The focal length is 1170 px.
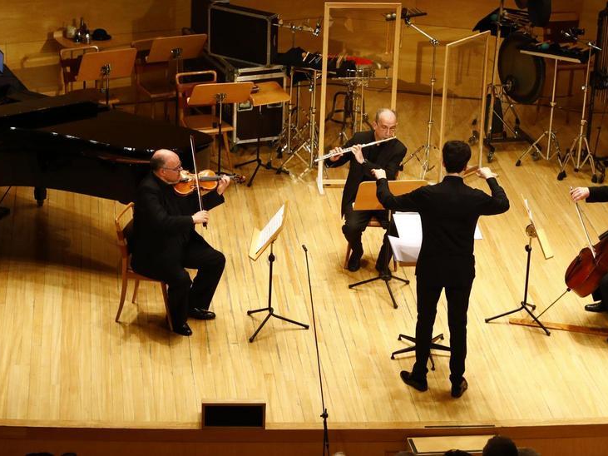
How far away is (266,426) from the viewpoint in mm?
5659

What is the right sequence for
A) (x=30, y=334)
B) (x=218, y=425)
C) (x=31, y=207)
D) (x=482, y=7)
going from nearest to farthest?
1. (x=218, y=425)
2. (x=30, y=334)
3. (x=31, y=207)
4. (x=482, y=7)

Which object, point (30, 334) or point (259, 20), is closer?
point (30, 334)

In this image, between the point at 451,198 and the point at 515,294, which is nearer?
the point at 451,198

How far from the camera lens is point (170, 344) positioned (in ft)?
21.9

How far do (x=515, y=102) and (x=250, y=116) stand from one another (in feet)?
7.36

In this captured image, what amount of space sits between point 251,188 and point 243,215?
521 millimetres

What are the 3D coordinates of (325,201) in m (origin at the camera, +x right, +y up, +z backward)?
(0.16, 0.20, -8.76)

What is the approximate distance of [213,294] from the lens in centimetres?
698

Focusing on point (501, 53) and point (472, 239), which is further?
point (501, 53)

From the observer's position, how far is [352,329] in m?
6.91

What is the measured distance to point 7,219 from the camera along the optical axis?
27.0 feet

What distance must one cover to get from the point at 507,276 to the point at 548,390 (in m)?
1.43

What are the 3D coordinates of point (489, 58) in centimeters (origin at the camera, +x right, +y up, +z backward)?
(158, 144, -991)

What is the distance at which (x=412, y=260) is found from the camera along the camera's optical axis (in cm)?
656

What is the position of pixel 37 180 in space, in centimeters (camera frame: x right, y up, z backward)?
(-161, 29, -712)

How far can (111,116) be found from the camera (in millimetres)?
7650

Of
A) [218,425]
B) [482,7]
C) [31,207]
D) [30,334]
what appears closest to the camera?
[218,425]

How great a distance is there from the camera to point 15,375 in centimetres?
631

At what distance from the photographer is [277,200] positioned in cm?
875

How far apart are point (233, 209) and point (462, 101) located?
2.10m

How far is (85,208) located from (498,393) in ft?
11.8

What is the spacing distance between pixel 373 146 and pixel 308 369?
181 centimetres
